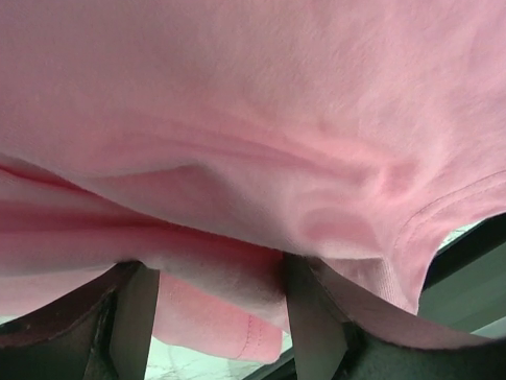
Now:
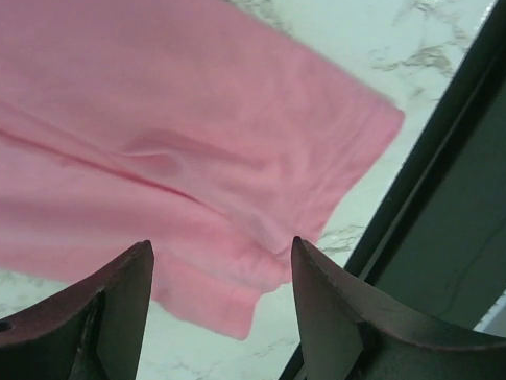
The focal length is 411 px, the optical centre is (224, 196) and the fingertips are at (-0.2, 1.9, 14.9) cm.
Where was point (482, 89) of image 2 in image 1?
out of view
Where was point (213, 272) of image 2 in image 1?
[230, 295]
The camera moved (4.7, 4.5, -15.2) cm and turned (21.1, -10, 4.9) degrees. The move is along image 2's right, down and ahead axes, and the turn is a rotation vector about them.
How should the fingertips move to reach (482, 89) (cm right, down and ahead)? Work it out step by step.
Match in image 1: out of view, so can't triangulate
Depth ~ 26.3 cm
Right of the camera ~ 16.8 cm
Down from the camera ~ -7.0 cm
From the fingertips = (right, down, depth) - fingertips = (16.8, -7.0, 26.3) - (-0.2, 1.9, 14.9) = (17.0, -8.9, 11.4) cm
Between the fingers? no
